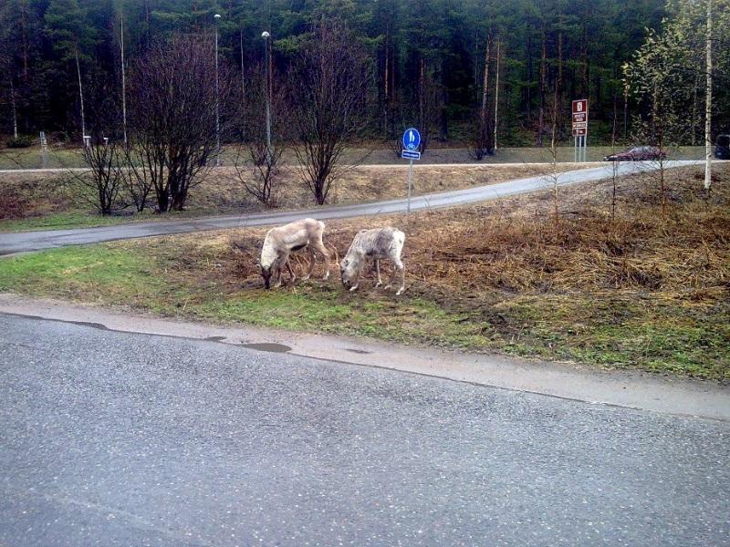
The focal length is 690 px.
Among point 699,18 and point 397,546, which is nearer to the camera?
point 397,546

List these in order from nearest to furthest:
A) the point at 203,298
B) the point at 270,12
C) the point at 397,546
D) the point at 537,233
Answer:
the point at 397,546 < the point at 203,298 < the point at 537,233 < the point at 270,12

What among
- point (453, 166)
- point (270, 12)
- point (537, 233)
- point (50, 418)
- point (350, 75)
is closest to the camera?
point (50, 418)

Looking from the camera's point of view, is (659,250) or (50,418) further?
(659,250)

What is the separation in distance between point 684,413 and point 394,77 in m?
66.3

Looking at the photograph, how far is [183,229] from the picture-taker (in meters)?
21.3

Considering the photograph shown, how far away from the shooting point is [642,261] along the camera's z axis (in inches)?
540

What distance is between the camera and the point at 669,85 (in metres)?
18.1

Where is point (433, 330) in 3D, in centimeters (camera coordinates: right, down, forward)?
(101, 83, 1016)

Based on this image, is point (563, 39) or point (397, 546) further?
point (563, 39)

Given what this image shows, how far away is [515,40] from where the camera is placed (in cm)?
6906

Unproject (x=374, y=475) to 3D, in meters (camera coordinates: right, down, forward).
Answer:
(0.07, 1.51, 5.19)

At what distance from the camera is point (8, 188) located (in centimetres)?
3316

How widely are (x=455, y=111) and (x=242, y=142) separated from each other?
4051 centimetres

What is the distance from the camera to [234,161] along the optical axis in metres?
41.7

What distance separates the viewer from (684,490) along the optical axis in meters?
5.00

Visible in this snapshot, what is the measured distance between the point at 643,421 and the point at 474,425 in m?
1.60

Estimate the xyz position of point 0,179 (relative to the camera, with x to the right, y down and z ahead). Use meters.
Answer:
(-17.99, -4.66, 34.28)

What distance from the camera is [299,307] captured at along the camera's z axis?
11836mm

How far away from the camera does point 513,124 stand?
70625 millimetres

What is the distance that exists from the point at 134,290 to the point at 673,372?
987 centimetres

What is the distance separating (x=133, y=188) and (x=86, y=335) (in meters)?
22.8

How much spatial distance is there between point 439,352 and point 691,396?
3.09 m
